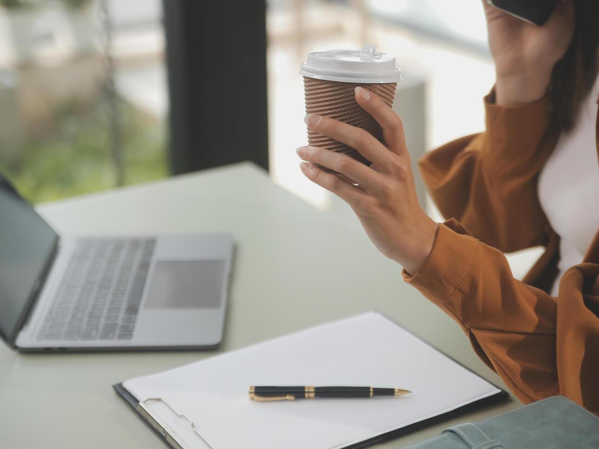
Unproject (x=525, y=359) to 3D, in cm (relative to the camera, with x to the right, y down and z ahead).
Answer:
(26, 16, 79)

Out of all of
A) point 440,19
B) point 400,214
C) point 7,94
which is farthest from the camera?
point 440,19

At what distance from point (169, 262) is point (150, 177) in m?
1.38

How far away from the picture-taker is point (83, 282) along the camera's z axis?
1035mm

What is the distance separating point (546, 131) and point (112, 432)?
29.6 inches

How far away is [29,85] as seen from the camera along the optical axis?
2232mm

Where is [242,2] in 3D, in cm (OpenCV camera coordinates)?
(-18, -68, 209)

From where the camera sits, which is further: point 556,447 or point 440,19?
point 440,19

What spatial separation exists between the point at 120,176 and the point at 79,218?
116 centimetres

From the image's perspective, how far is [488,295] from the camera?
2.53 feet

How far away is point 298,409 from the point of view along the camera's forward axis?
75 cm

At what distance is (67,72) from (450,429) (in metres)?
2.00

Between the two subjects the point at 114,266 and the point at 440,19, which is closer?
the point at 114,266

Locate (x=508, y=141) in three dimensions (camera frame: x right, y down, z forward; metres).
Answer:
(0.32, -0.13, 1.05)

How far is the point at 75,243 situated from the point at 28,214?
0.11 meters

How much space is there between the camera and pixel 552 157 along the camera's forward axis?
104cm

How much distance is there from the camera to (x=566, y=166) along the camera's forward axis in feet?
3.26

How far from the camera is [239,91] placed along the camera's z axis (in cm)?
219

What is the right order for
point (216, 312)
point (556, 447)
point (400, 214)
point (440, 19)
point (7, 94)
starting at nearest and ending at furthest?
point (556, 447) → point (400, 214) → point (216, 312) → point (7, 94) → point (440, 19)

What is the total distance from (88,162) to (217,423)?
71.5 inches

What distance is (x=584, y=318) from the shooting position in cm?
76

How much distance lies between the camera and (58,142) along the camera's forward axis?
2310 mm

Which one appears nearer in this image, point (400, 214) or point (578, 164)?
point (400, 214)
